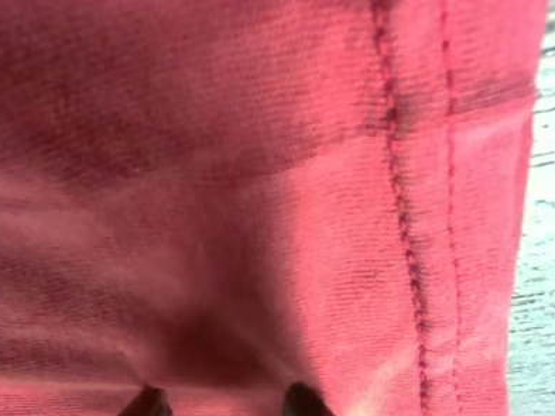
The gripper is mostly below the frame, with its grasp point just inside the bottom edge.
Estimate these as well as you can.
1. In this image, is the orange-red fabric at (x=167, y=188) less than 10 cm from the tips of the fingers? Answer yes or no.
Yes.
